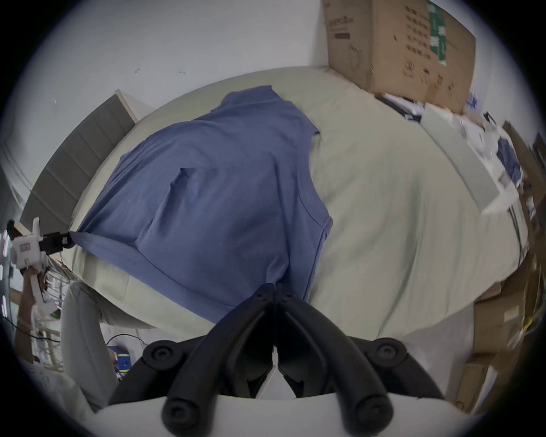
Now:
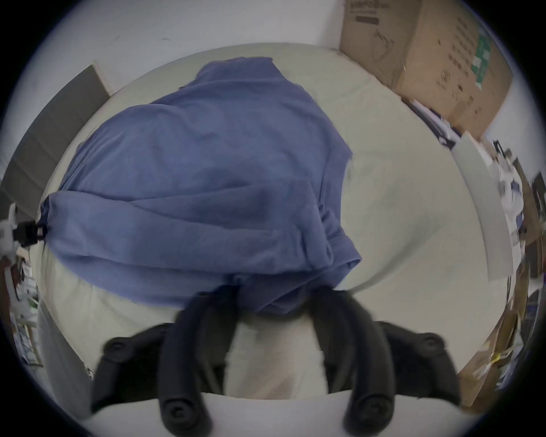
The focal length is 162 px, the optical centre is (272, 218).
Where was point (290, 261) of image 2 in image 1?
[285, 177]
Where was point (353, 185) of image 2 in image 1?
[320, 144]
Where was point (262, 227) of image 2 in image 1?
[271, 168]
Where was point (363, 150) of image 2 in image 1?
[329, 128]
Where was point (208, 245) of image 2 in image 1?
[242, 176]
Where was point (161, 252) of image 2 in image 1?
[214, 185]
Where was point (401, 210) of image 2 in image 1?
[355, 153]
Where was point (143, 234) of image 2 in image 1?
[201, 181]
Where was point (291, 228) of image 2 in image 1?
[285, 165]
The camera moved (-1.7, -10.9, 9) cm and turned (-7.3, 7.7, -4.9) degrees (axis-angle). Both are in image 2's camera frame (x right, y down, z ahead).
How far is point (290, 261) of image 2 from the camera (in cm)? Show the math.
In image 1: (285, 177)
Lens distortion: small
Corrected for the turn = (285, 177) rotated by (7.3, -7.7, 4.9) degrees = (268, 155)
Shift in y = 155 - 261 = -106 px
Pixels from centre = 155 - 218 = -63 px
Depth = (focal length * move down - pixels from centre * move ahead) / shift = (162 * (-10.9) - (-63) * 9) / (-106) = (-1765.8 - (-567)) / (-106) = -1198.8 / (-106) = 11.3 cm
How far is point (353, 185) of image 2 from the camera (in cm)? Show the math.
In image 1: (320, 144)
Lens distortion: too large to triangulate
Depth: about 13.3 cm
